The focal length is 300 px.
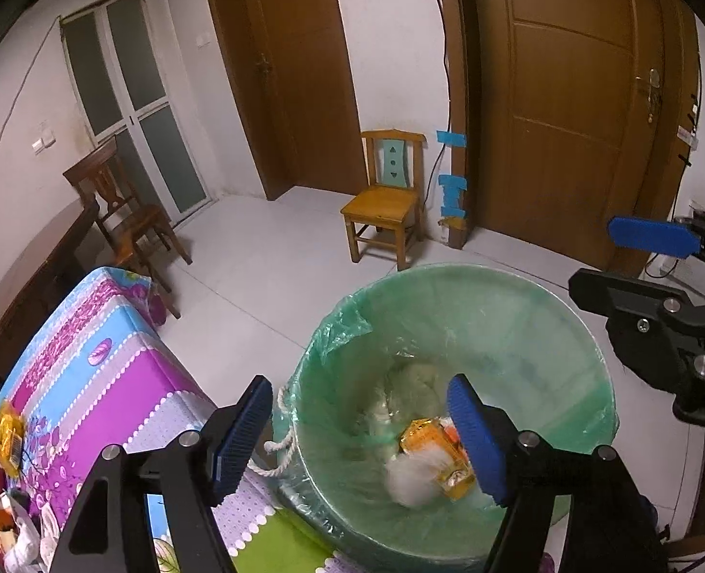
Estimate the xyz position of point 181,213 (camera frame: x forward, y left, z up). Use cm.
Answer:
(202.2, 136.1, 59.5)

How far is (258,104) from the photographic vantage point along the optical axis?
1.51 metres

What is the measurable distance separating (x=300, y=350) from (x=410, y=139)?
903 millimetres

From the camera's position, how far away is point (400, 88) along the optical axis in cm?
92.2

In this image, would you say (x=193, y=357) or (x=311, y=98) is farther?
(x=311, y=98)

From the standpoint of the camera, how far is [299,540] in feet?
0.39

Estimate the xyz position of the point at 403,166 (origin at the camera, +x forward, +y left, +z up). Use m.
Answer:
(1.126, -0.206, 0.490)

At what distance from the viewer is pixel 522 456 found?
0.06 meters

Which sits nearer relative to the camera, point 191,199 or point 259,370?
point 259,370

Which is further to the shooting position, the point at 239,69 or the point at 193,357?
the point at 239,69

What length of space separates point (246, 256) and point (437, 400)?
142.3 cm

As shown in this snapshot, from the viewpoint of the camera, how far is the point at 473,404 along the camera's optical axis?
0.09 m

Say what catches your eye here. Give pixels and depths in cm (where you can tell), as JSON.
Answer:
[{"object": "round bin", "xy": [537, 350], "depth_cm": 23.4}, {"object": "pale tiled floor", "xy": [264, 243], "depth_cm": 157.9}, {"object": "table", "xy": [95, 358]}, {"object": "small yellow wooden chair", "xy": [384, 204], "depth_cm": 112.7}, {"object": "blurred white wad", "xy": [411, 479], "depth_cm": 20.6}]

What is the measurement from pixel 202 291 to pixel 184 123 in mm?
1346

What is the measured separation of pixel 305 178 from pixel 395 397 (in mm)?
1841

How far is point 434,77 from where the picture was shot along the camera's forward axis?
821 mm

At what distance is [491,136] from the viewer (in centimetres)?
101.7

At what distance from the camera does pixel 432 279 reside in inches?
9.87
